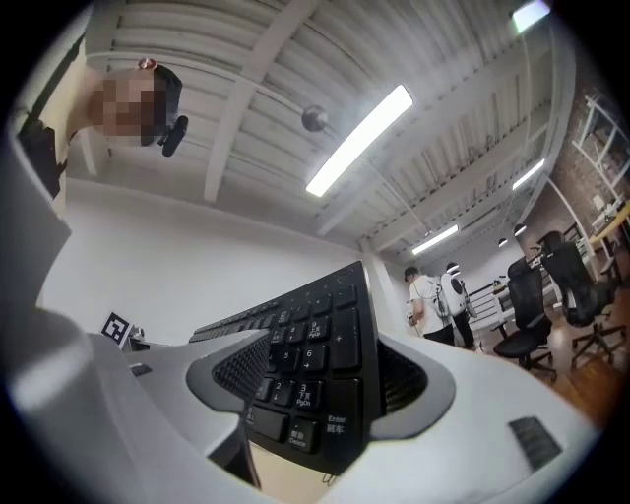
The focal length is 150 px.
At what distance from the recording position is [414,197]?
256.4 centimetres

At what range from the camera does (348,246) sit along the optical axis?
3123mm

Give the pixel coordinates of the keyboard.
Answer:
(315,355)

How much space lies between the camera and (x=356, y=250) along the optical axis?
3.26m

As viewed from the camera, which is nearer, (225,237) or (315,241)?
(225,237)

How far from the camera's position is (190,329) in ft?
3.26

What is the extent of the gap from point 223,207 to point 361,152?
168.1cm

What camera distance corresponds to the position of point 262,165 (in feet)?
5.37

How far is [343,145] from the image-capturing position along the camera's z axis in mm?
1015

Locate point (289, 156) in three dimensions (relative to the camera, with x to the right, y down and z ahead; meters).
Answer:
(-0.316, -1.171, 1.598)

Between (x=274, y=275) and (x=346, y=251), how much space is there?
1.75 metres

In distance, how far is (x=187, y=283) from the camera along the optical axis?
1.14 metres

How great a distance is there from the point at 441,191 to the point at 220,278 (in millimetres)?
3945

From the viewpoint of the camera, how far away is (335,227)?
120.46 inches

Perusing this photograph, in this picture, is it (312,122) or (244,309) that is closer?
(312,122)

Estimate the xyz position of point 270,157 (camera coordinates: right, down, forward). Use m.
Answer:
(-0.547, -1.148, 1.559)

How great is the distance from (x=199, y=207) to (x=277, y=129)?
127.1cm

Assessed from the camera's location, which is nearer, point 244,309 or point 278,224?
point 244,309
